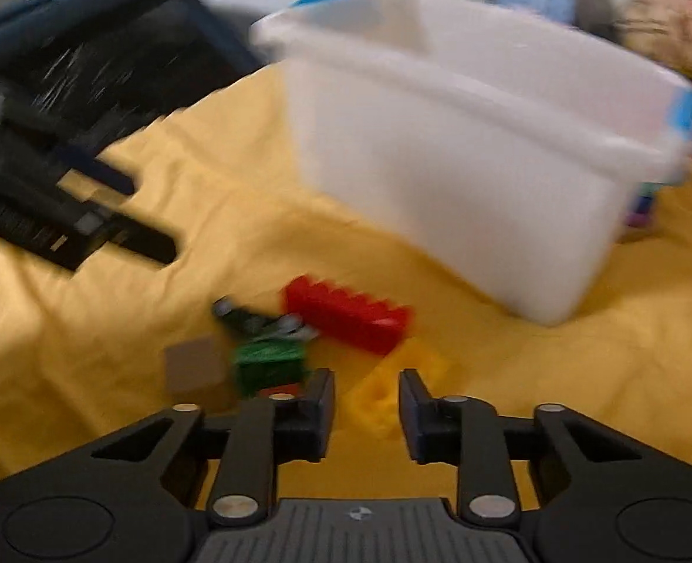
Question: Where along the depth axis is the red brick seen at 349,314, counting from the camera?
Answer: 227 mm

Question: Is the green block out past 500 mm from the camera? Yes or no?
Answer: No

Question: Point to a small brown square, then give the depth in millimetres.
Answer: 193,367, 199 mm

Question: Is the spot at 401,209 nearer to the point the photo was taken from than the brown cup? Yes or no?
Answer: Not visible

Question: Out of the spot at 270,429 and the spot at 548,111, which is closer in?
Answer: The spot at 270,429

